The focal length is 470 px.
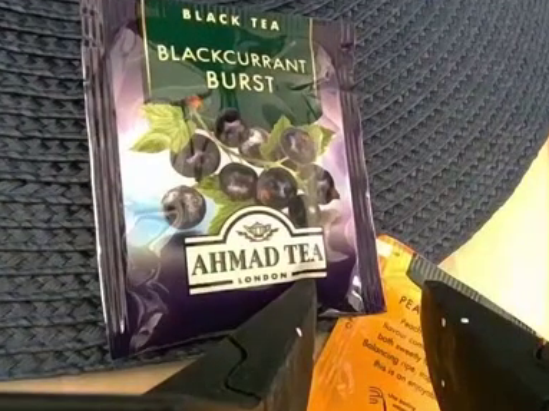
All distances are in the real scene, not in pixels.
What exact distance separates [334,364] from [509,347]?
0.168 feet

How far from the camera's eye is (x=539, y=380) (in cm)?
5.7

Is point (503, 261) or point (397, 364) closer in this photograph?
point (397, 364)

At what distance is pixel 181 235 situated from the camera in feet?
0.346

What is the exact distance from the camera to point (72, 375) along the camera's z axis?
96mm

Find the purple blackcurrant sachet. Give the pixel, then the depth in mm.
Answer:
(230,173), 112 mm

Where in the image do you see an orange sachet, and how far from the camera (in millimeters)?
(386, 387), 113 millimeters

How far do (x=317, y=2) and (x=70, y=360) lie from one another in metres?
0.115

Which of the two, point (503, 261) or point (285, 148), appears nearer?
point (285, 148)

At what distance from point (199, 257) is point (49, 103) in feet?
0.158

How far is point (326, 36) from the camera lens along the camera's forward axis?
130mm

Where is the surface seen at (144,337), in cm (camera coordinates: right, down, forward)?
(-2.7, 2.8, 9.9)

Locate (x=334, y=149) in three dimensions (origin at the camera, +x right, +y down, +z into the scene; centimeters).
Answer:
(1.6, -1.5, 12.2)

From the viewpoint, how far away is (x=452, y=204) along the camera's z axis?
0.136 metres

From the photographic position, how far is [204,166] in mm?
110

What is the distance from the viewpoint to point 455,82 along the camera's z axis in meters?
0.150

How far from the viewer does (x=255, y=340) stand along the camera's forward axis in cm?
7.3

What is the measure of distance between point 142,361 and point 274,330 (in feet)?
0.122

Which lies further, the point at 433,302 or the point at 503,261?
the point at 503,261
